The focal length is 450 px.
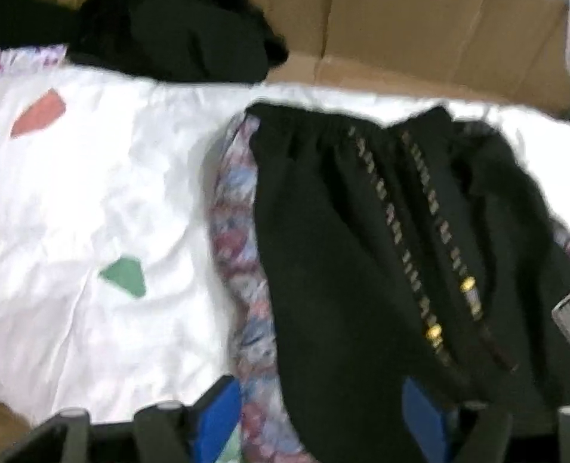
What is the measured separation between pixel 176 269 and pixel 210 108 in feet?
0.68

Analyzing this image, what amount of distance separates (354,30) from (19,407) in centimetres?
65.8

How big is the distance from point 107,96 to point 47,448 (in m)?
0.48

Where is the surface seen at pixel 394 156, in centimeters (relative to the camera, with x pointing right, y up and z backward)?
(11.8, 8.4, -46.8)

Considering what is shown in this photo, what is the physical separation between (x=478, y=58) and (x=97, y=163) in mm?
577

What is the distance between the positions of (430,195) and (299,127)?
0.15 meters

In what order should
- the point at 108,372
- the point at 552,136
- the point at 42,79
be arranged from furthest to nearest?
the point at 552,136, the point at 42,79, the point at 108,372

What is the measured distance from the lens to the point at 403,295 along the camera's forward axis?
1.253 feet

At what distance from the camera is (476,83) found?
2.144 feet

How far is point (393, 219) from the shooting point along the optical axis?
16.79 inches

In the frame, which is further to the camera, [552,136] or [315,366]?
[552,136]

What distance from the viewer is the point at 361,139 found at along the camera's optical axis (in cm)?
46.8

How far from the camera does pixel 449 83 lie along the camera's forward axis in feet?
2.18

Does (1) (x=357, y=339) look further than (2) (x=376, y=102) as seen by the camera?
No

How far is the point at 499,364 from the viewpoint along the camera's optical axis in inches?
13.80

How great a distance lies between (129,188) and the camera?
427 mm

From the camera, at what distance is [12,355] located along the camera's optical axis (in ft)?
1.03

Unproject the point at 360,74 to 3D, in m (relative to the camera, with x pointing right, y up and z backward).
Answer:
(0.107, 0.235, -0.624)

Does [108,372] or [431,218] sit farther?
[431,218]

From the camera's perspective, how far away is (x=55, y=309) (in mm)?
346

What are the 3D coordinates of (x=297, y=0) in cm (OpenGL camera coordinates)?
(1.3, 35.9, -62.0)

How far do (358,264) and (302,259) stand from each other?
0.05m

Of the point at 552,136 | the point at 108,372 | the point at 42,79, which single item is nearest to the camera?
the point at 108,372
